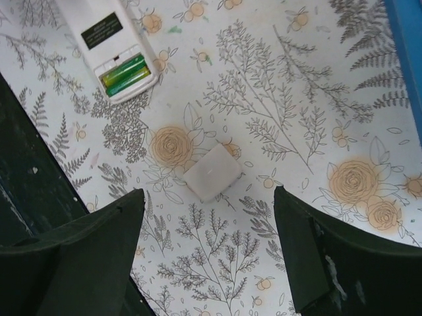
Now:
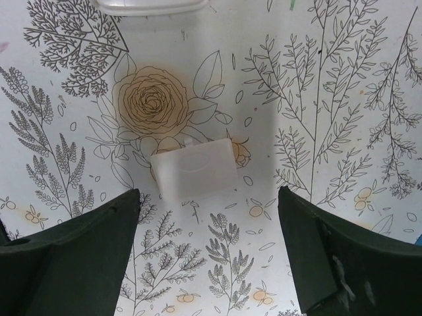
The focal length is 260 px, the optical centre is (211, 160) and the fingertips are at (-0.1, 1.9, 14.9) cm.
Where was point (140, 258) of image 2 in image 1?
[212, 257]
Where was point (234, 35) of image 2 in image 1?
[191, 91]
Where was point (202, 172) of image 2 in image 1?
[216, 172]
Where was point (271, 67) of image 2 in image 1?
[219, 94]
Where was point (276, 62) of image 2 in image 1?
[220, 90]
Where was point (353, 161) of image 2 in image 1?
[309, 116]
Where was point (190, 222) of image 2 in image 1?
[230, 212]
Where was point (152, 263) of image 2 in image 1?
[222, 258]
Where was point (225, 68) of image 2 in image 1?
[196, 108]
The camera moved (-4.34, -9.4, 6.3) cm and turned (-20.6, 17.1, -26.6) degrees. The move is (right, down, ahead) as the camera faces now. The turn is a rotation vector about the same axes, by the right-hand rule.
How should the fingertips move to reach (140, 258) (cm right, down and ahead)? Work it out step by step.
Same point in image 1: (212, 257)
Lens distortion: small
With the camera's turn undone = (212, 257) rotated by (20.6, -17.1, 26.6) degrees = (113, 137)
Parallax in y = 137 - 258 = -121 px
Pixels from centre = 137 - 160 = -23 px
Depth = (focal length * move down - pixels from centre * move ahead) / parallax = (260 * (-9.4) - (-23) * 6.3) / (-121) = (-2444 - (-144.9)) / (-121) = -2299.1 / (-121) = 19.0 cm
Right of the camera = (x - centre x) * depth / focal length = (140 - 211) * 19.0 / 260 = -5.2 cm
Down from the camera = (y - centre y) * depth / focal length = (258 - 160) * 19.0 / 260 = 7.2 cm
From the fingertips = (right, down, depth) - fingertips = (-5.2, 7.2, 19.0) - (-0.1, 1.9, 14.9) = (-5.1, 5.3, 4.1) cm
Is that point where the fingertips would close? no
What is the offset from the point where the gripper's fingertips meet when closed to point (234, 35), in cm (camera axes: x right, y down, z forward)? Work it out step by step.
Same point in image 1: (191, 91)
Lens distortion: small
With the camera's turn undone = (191, 91) rotated by (20.6, -17.1, 26.6) degrees = (167, -53)
Parallax in y = -53 - 35 = -88 px
Pixels from centre = -53 - 160 = -213 px
Depth = (focal length * move down - pixels from centre * move ahead) / parallax = (260 * (-9.4) - (-213) * 6.3) / (-88) = (-2444 - (-1341.9)) / (-88) = -1102.1 / (-88) = 12.5 cm
Right of the camera = (x - centre x) * depth / focal length = (234 - 211) * 12.5 / 260 = 1.1 cm
Down from the camera = (y - centre y) * depth / focal length = (35 - 160) * 12.5 / 260 = -6.0 cm
From the fingertips = (right, down, depth) - fingertips = (1.1, -6.0, 12.5) - (-0.1, 1.9, 14.9) = (1.2, -7.9, -2.4) cm
Is that point where the fingertips would close? no
